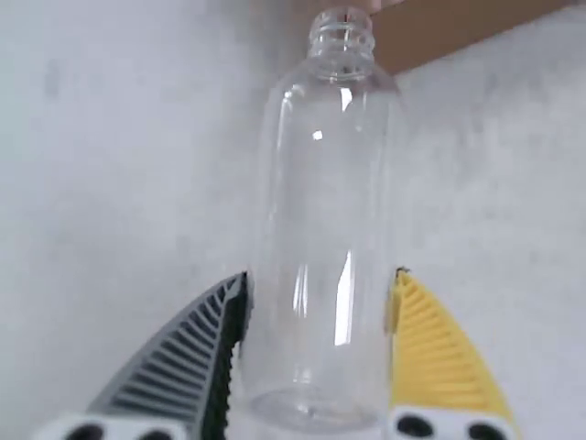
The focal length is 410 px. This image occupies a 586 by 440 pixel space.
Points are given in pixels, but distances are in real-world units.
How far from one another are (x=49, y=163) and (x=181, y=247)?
0.088 m

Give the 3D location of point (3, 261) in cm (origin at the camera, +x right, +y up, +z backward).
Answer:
(-14.8, -2.1, -21.1)

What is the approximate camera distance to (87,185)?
20.7 cm

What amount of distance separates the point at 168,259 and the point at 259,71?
0.099 meters

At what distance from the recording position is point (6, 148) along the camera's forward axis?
221 millimetres

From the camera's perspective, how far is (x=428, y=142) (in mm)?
176

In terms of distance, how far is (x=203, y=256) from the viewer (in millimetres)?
189

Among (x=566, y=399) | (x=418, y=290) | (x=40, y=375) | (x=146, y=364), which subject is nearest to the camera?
(x=146, y=364)

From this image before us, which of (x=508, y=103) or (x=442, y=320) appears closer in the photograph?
(x=442, y=320)

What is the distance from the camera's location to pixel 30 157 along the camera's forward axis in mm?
217

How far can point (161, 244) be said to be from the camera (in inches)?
7.65

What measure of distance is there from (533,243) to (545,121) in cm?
5.0

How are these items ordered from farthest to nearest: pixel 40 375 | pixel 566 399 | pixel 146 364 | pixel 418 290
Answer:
pixel 40 375 → pixel 566 399 → pixel 418 290 → pixel 146 364

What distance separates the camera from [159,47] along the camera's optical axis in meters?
0.211

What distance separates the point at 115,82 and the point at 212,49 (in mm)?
54

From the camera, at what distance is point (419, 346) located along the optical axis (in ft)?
0.320

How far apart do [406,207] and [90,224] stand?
15.1 centimetres

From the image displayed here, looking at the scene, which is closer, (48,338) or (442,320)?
(442,320)

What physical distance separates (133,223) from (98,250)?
22 millimetres

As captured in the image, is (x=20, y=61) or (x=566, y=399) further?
(x=20, y=61)

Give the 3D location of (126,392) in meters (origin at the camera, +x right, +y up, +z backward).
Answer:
(-0.033, -0.034, -0.081)

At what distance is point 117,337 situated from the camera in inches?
7.53

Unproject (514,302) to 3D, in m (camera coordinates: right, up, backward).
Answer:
(0.085, -0.031, -0.160)
